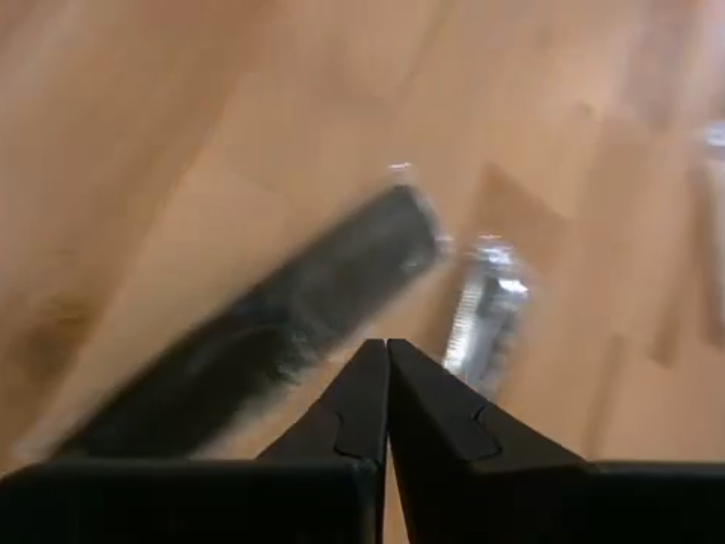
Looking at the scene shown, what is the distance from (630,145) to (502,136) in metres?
0.080

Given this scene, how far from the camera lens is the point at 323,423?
66mm

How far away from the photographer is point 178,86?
12.9 cm

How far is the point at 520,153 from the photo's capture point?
7.50 inches

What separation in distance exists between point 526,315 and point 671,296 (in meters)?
0.097

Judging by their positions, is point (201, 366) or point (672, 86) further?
point (672, 86)

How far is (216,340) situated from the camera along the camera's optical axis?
0.130m

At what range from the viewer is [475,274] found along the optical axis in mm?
175

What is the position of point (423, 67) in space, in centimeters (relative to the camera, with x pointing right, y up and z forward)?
(2.1, 7.1, 17.0)

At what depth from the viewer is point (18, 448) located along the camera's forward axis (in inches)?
4.20

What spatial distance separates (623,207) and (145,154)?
0.645 ft

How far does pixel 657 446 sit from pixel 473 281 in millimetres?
131

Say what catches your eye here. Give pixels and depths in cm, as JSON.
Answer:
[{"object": "dark grey stick", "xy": [301, 309], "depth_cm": 14.2}, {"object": "slim silvery sachet", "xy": [485, 309], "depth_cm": 17.6}]

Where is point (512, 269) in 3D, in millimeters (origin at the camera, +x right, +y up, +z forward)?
(56, 1, 185)

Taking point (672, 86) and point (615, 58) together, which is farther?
point (672, 86)

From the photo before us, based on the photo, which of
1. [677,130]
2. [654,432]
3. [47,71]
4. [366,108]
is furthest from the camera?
[677,130]

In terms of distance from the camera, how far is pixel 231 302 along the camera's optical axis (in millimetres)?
133

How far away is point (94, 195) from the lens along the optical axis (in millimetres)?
117
